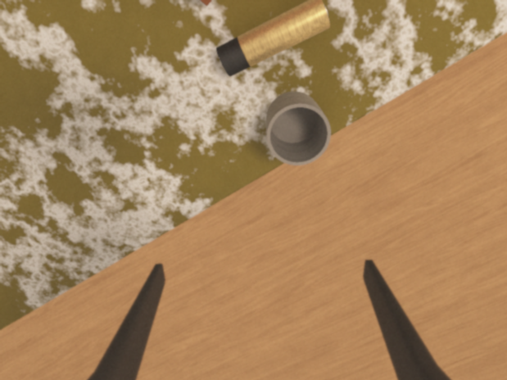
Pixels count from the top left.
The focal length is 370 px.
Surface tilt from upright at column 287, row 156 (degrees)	1
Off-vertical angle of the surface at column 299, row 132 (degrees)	90
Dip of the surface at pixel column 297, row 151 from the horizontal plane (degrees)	89
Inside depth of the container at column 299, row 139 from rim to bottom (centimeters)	3.3
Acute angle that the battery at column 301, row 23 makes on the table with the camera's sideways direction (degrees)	26
